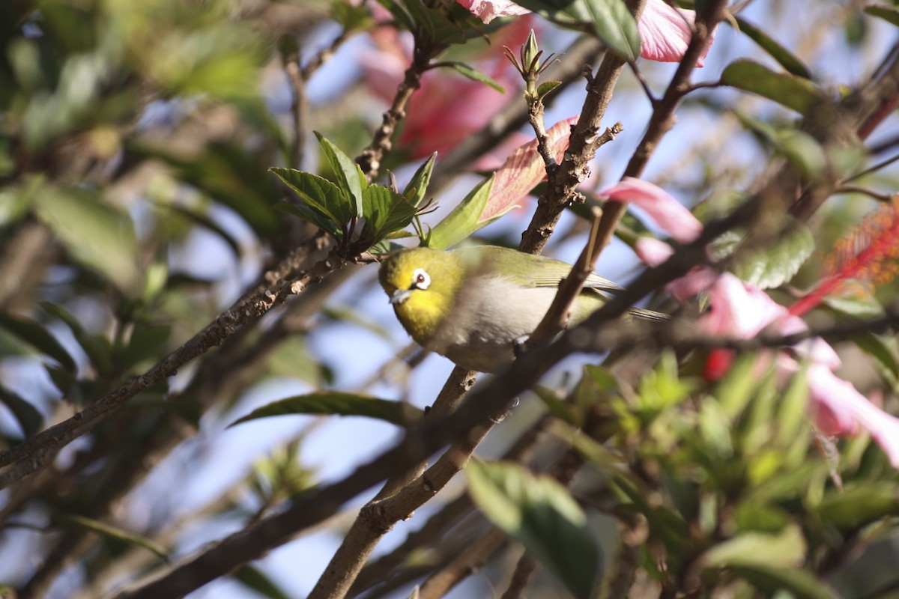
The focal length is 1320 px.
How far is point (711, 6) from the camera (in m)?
0.381
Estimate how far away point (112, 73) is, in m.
0.599
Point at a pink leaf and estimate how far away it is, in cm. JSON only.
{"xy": [524, 171], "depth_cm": 43.3}
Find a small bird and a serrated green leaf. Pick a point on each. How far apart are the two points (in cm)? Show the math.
Small bird: at (481, 300), depth ≈ 51.1 cm
Serrated green leaf: at (340, 409), depth ≈ 46.7 cm
Offset across the image ≈ 6.4 cm
Depth offset = 51.1 - 46.7 = 4.4 cm
Distance = √(offset across the image² + depth offset²) = √(6.4² + 4.4²) = 7.8 cm
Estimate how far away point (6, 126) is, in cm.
57.9
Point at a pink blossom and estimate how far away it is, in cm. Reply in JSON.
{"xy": [440, 90], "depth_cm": 59.3}
